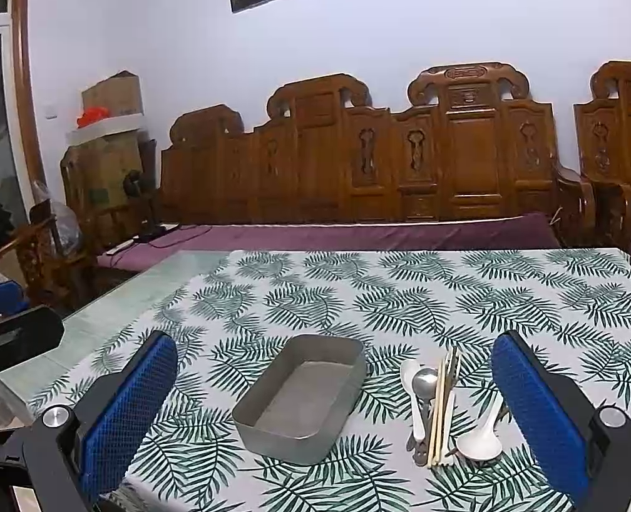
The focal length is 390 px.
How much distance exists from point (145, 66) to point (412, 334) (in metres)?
2.345

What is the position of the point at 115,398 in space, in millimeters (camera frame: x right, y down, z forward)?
(-53, 39, 88)

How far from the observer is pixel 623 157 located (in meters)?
1.151

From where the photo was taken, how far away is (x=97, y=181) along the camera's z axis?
1939 mm

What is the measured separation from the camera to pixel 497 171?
140.9cm

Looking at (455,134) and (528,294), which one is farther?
(455,134)

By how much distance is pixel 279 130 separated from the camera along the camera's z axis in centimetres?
181.5

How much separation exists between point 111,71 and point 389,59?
1974mm

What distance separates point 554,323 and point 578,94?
1216 millimetres

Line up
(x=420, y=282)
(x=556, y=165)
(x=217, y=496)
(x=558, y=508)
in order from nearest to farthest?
1. (x=558, y=508)
2. (x=217, y=496)
3. (x=420, y=282)
4. (x=556, y=165)

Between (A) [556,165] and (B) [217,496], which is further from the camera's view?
(A) [556,165]

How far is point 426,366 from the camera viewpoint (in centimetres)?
55.5

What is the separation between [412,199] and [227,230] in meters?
0.898

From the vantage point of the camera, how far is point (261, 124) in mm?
1895

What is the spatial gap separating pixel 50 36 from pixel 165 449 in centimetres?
263.2

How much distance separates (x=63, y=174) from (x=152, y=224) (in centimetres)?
71.4

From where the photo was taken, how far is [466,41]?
1.349 metres

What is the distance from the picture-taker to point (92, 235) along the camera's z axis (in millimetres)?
1857

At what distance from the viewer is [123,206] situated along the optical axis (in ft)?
6.461

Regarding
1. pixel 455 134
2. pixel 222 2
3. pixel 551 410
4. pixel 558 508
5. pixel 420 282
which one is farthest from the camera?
pixel 222 2

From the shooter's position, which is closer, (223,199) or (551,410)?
(551,410)

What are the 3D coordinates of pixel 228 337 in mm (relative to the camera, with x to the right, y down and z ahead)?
(-170, 160, 732)

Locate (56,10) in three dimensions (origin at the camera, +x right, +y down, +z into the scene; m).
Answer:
(-1.782, -1.586, 1.749)
